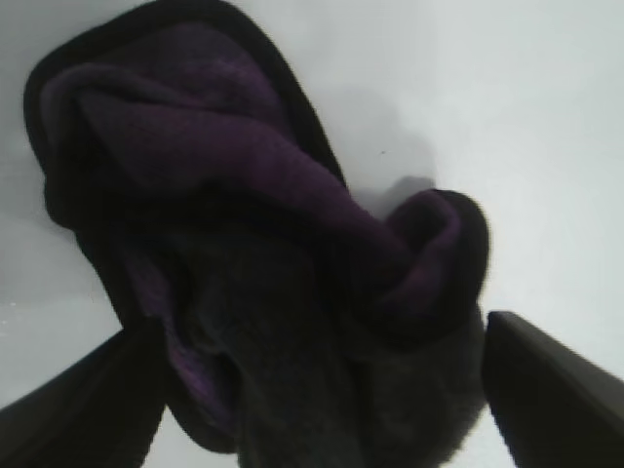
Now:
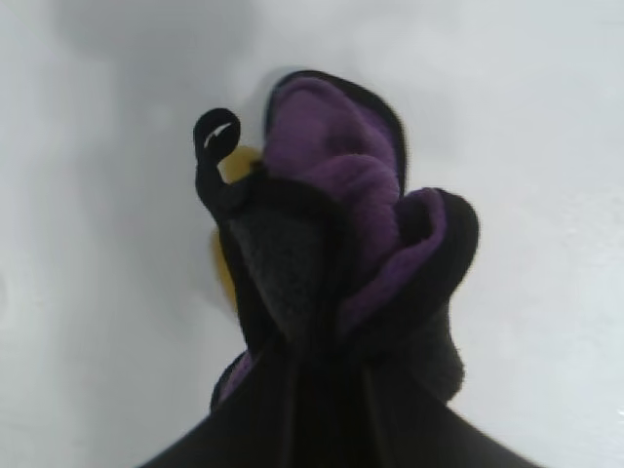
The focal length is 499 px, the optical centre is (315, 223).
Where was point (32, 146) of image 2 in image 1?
out of view
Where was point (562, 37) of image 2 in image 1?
out of view
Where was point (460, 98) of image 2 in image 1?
out of view
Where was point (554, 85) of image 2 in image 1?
out of view
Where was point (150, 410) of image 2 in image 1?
out of view
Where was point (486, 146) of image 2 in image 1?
out of view
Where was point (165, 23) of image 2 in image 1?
out of view
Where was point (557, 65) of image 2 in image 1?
out of view
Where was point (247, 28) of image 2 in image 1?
out of view
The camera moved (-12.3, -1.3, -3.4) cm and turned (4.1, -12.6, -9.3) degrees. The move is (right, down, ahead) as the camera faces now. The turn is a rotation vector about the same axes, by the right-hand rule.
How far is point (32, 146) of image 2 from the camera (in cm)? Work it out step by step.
In image 1: out of view, so can't triangulate
Depth by eye ≈ 22.9 cm
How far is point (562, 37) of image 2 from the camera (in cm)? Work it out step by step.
In image 1: out of view, so can't triangulate
Depth by eye ≈ 19.0 cm
